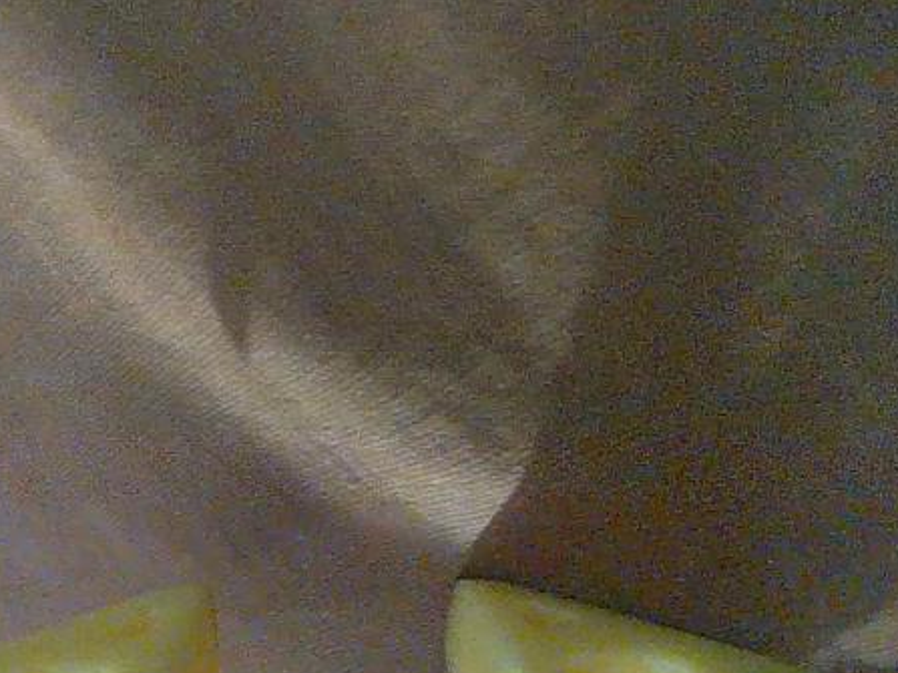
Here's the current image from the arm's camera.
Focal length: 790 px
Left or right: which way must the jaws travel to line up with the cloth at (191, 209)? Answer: My answer: left.
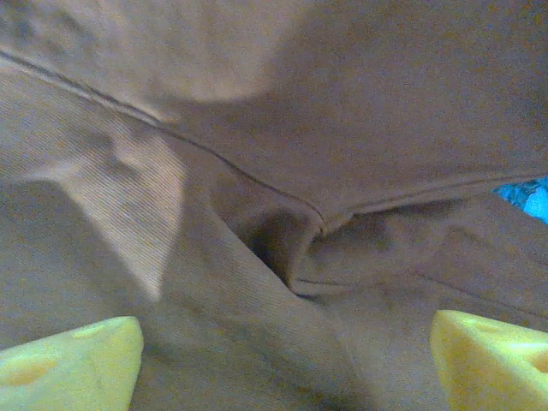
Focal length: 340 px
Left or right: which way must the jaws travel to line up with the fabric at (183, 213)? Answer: My answer: left.
